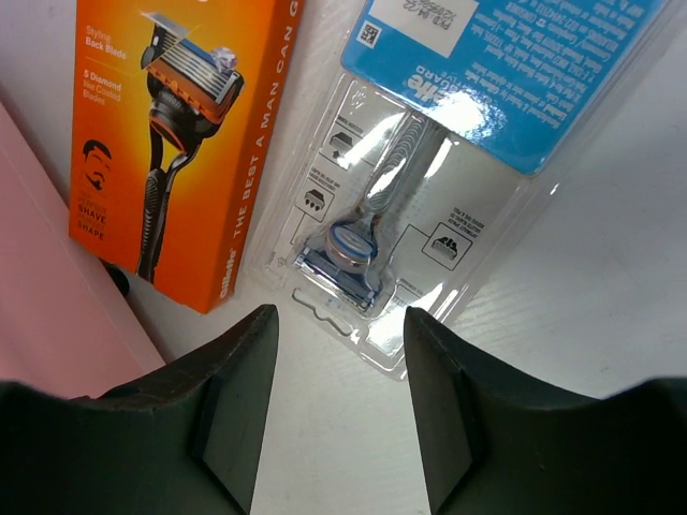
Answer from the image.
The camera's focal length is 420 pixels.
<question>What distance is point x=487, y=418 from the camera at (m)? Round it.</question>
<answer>Approximately 0.06 metres.</answer>
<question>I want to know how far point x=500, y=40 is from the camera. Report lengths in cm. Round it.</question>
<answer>Roughly 13 centimetres.</answer>
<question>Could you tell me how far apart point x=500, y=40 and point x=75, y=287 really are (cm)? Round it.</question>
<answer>I get 25 centimetres.</answer>
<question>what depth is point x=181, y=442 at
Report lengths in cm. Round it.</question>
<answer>Depth: 7 centimetres.</answer>
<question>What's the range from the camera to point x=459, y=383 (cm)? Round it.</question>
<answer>Point x=459, y=383 sits about 8 centimetres away.</answer>
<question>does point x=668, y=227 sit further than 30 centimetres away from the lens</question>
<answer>Nope</answer>
